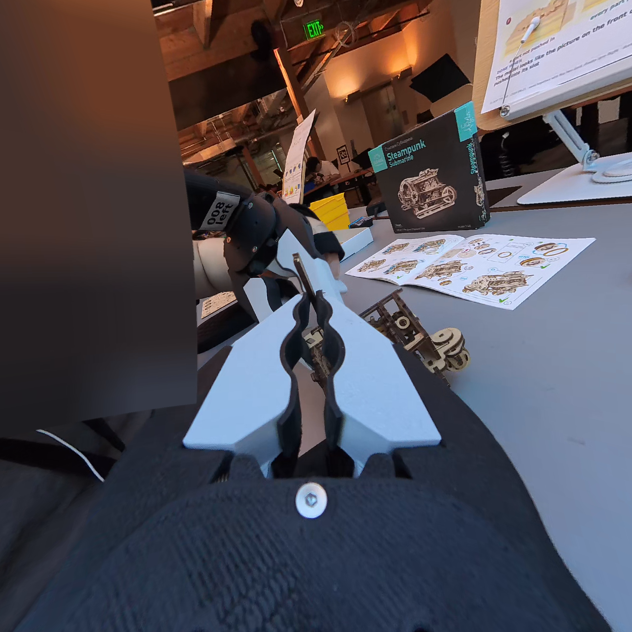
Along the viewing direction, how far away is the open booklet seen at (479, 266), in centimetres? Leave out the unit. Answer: 32.7
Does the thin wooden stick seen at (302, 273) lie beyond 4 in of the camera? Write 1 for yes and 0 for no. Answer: 1
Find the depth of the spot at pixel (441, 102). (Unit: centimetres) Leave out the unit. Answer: 188.1
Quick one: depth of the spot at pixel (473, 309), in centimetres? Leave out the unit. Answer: 27.3
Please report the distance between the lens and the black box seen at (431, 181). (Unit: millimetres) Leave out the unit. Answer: 441
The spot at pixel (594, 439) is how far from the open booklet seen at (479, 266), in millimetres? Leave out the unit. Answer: 227
